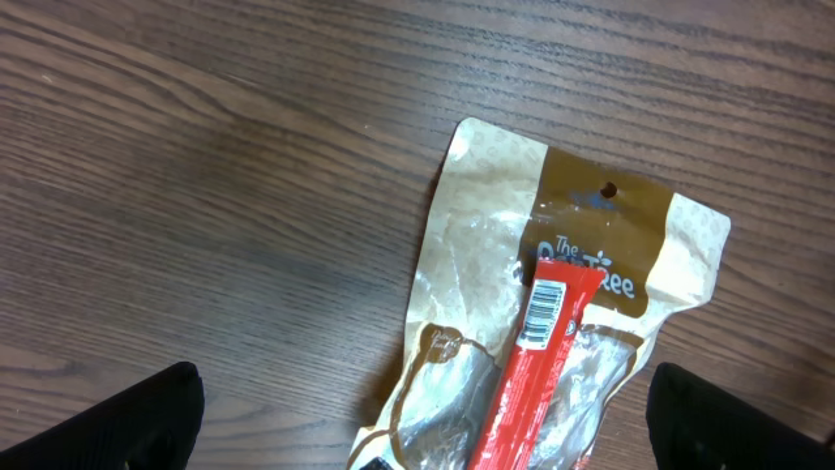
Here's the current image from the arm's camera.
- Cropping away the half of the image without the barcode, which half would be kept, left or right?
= right
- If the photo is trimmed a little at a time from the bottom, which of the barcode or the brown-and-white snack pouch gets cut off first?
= the barcode
